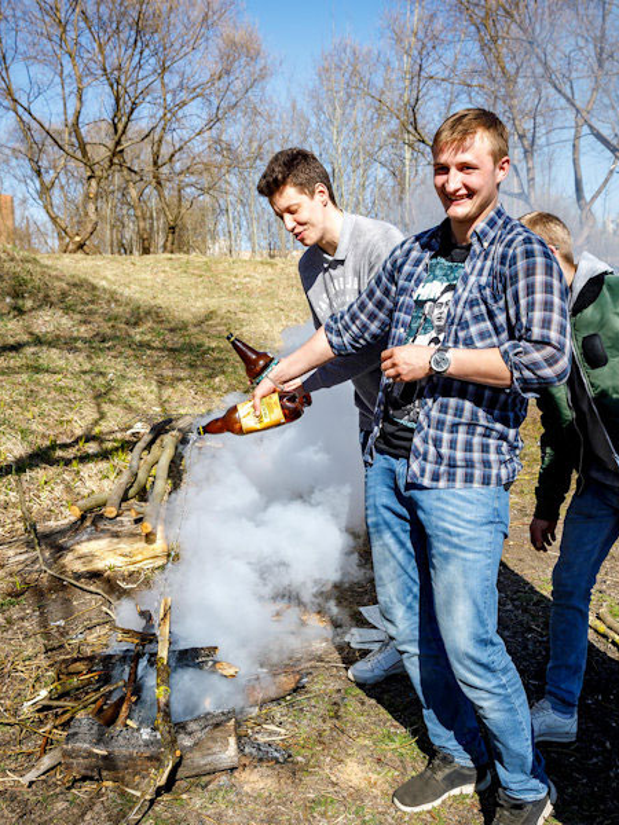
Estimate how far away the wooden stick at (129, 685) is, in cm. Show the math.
Opposite edges: (141, 642), (119, 728)
True span ≈ 40.1 cm
Span in the image = √((141 - 119)² + (728 - 642)²) = 89 px
Focal length ≈ 640 px
Depth = focal length · true span / span in the image = 640 · 40.1 / 89 = 288.4 cm
